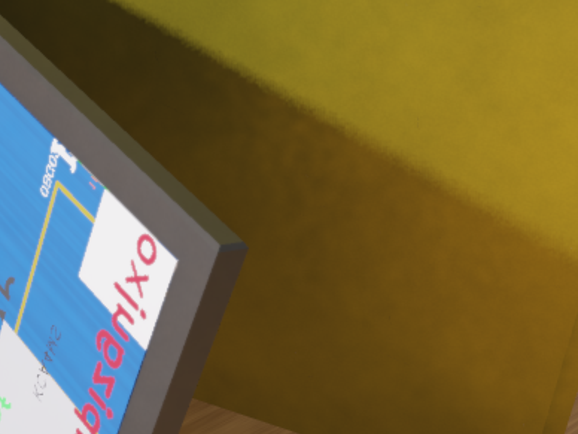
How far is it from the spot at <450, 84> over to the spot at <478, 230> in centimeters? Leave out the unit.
5.2

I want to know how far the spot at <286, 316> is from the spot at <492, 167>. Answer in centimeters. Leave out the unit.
10.6

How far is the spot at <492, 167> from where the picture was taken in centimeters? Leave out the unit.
35.2

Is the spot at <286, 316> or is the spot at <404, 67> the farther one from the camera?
spot at <286, 316>

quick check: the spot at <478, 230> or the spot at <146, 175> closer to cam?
spot at <146, 175>

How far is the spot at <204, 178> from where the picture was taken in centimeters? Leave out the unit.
39.7

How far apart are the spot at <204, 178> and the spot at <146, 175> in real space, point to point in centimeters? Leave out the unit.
15.1

